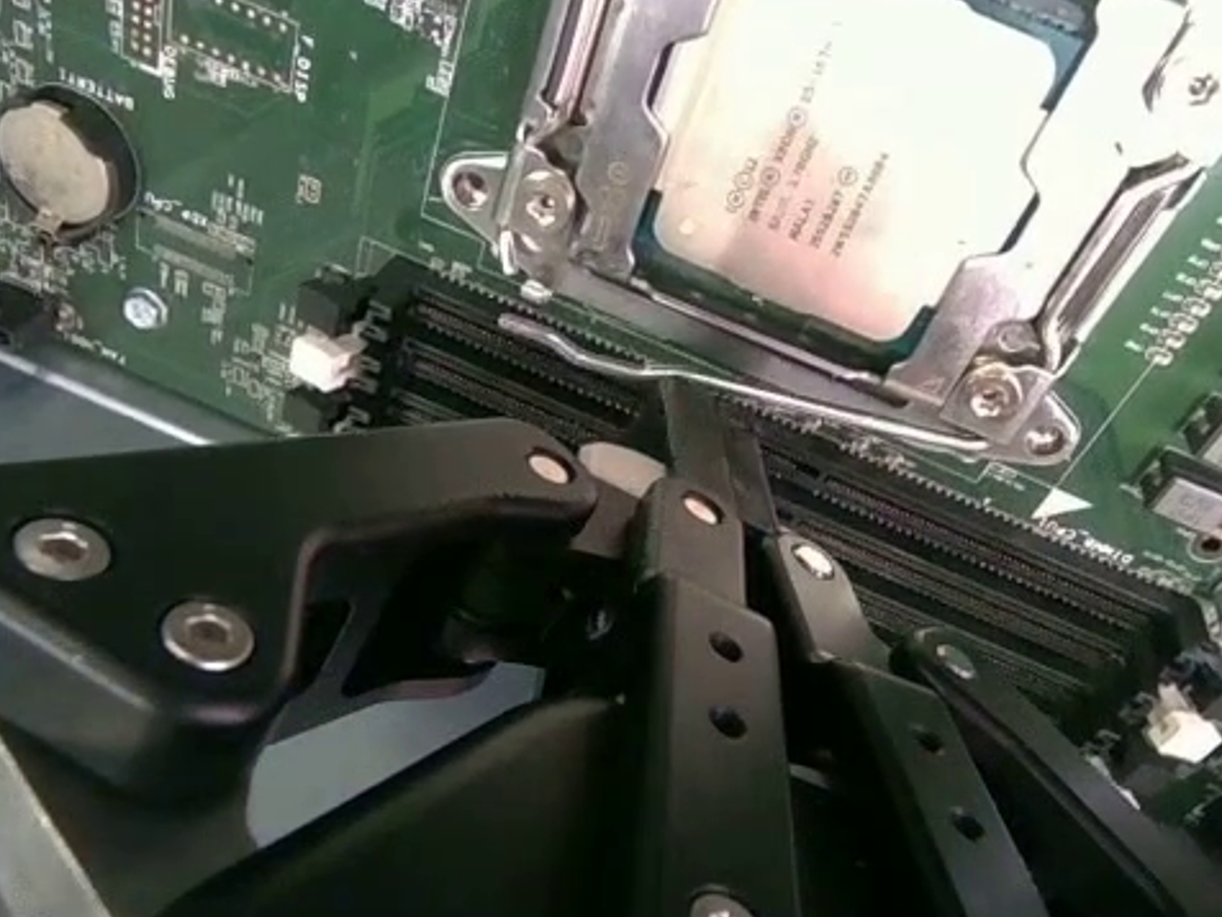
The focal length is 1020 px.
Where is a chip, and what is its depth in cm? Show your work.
Location: (827, 183)
Edges: (676, 64), (1017, 221)
Span in pixels = √((1017 - 676)² + (221 - 64)²) = 375 px
Real span ≈ 4.8 cm
Depth = focal length × real span / span in pixels = 1020 × 4.8 / 375 = 13.1 cm
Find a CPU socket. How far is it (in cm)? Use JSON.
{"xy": [858, 145], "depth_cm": 12.9}
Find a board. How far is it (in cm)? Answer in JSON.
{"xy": [293, 47], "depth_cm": 14.8}
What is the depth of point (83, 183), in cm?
16.4
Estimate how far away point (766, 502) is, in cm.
13.4
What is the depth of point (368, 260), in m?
0.17
